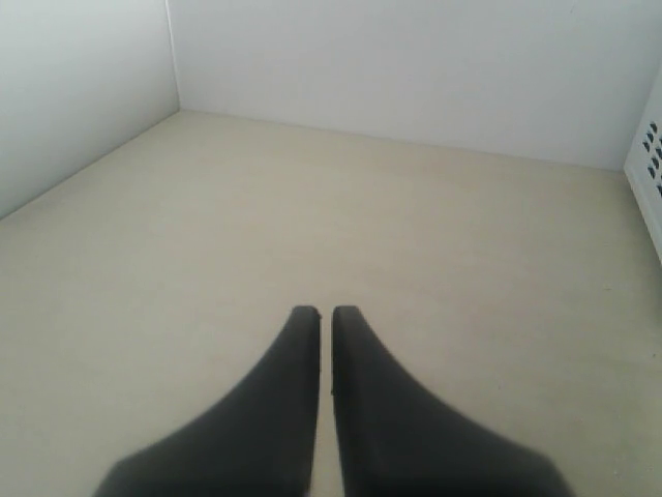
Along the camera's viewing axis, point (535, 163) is 62.3 cm out.
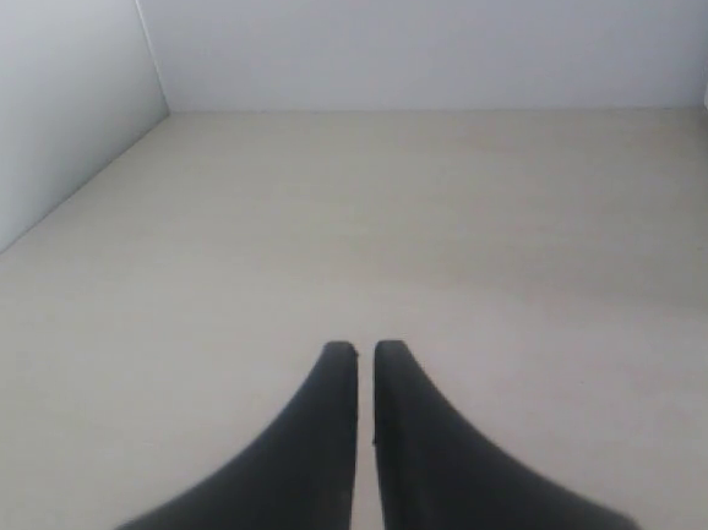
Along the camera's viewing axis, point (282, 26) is 62.2 cm out.
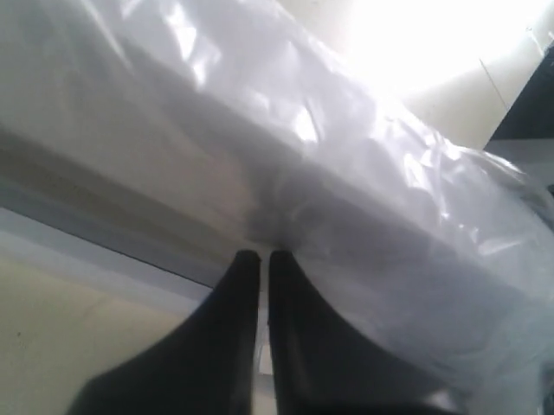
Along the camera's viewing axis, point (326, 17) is 52.5 cm out.
